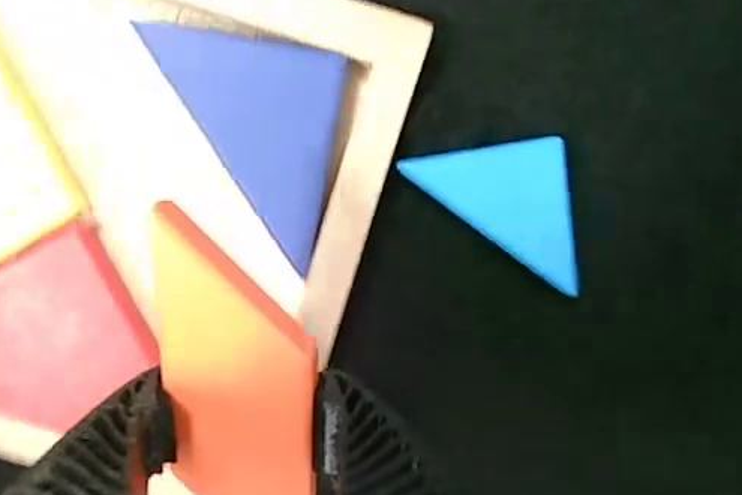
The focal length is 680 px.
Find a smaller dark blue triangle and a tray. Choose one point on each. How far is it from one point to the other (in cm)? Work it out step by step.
Smaller dark blue triangle: at (251, 117), depth ≈ 14.6 cm
Tray: at (379, 146), depth ≈ 14.6 cm
Offset across the image ≈ 2.8 cm
Depth offset = 14.6 − 14.6 = 0.0 cm
Distance = √(offset across the image² + depth offset²) = √(2.8² + 0.0²) = 2.8 cm
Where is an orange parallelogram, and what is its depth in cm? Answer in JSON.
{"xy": [231, 345], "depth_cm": 12.5}
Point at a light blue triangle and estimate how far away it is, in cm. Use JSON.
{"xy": [504, 201], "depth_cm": 14.5}
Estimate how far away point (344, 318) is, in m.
0.16
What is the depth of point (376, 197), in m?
0.15
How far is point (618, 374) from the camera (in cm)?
15.6
